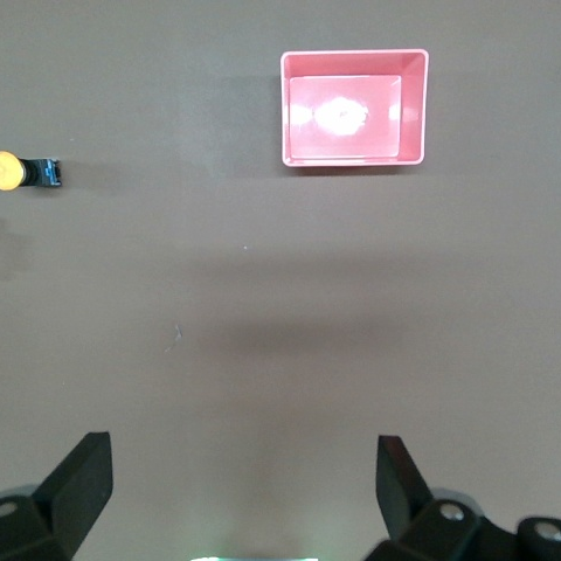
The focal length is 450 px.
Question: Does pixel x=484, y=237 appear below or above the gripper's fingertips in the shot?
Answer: In the shot, pixel x=484, y=237 is above the gripper's fingertips.

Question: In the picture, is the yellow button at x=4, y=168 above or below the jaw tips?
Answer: The yellow button at x=4, y=168 appears above the jaw tips in the picture.

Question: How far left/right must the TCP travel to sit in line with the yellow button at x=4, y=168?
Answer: I need to move sideways to line up with the yellow button at x=4, y=168, and the move is 26.7 cm left.

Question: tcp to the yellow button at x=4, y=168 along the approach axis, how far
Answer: In the pointing direction, the distance still to close between the jaws and the yellow button at x=4, y=168 is 31.6 cm.

